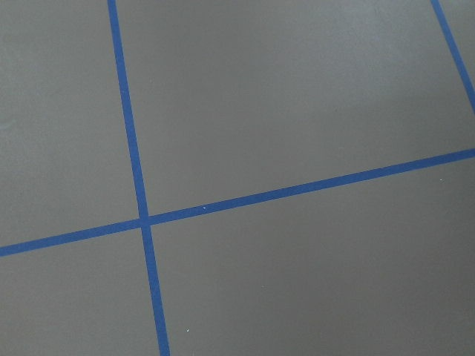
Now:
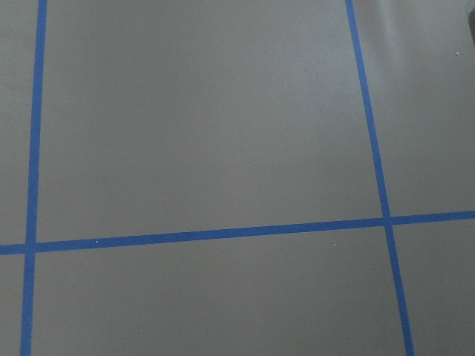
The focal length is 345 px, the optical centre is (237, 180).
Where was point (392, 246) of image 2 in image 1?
out of view
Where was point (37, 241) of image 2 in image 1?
[149, 214]
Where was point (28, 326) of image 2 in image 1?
[156, 294]
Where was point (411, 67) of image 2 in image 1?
out of view
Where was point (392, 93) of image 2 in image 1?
[472, 17]
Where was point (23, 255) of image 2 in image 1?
[139, 229]
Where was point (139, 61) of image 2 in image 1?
[210, 31]
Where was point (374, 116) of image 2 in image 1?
[456, 43]
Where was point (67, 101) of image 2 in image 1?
[151, 81]
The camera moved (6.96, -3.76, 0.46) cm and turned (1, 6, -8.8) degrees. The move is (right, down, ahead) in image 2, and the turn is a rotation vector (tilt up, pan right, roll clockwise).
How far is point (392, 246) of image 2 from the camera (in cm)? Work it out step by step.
In image 1: out of view, so can't triangulate
Depth by eye ≈ 41.8 cm
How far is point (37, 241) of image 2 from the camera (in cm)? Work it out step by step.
In image 1: (149, 214)
Lens distortion: small
With the camera's turn undone = (149, 214) rotated by (-1, -6, 8.8) degrees = (104, 204)
Parallax in x = 104 - 37 = 67 px
Pixels from centre = 104 - 237 = -133 px
Depth = (focal length × move right - pixels from centre × move ahead) / parallax = (345 × 6.96 - (-133) × 0.46) / 67 = (2401.2 - (-61.18)) / 67 = 2462.38 / 67 = 36.8 cm
